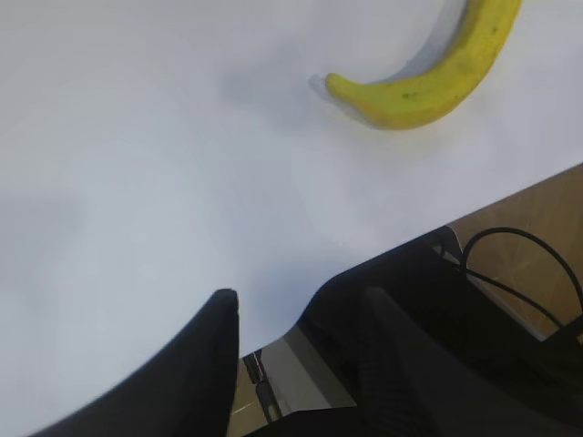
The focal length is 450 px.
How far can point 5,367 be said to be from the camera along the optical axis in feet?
0.986

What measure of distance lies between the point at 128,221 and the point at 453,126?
25.8cm

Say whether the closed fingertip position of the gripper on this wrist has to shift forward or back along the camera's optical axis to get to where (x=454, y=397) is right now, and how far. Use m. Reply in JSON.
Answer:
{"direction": "back", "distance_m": 0.050}

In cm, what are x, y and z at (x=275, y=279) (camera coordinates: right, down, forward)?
(-1.2, 5.8, 33.5)

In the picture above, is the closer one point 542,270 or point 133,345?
point 133,345

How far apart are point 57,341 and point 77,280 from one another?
0.141 ft

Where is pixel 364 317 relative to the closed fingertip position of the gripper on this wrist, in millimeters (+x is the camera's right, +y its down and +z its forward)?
(16, -3, -9)

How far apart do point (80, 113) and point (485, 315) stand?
0.591 meters

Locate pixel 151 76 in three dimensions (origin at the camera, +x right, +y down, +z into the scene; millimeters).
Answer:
(-98, -88, 314)

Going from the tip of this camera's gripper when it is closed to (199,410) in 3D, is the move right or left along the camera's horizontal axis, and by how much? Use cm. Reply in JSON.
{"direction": "left", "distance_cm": 1.8}

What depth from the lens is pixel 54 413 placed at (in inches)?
12.10

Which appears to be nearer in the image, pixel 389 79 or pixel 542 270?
pixel 389 79

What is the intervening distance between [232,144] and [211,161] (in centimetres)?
2.0

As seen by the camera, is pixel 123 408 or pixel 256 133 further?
pixel 256 133

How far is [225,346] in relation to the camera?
3.93 inches

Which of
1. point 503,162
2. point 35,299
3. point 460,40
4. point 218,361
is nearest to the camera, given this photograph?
point 218,361

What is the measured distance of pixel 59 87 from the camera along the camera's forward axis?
0.302m

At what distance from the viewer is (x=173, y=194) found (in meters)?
0.319

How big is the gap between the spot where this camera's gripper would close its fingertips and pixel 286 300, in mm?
221

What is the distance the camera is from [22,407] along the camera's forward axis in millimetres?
303

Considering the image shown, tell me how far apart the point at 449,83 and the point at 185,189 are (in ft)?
0.667

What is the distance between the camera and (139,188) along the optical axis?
1.030 feet

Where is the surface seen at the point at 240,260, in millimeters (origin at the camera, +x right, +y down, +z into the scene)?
(-38, 42, 329)

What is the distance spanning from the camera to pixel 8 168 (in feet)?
0.977

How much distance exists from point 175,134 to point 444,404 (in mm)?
282

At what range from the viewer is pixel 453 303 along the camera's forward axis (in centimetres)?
67.7

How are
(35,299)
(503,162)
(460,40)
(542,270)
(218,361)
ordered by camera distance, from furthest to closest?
(542,270), (503,162), (460,40), (35,299), (218,361)
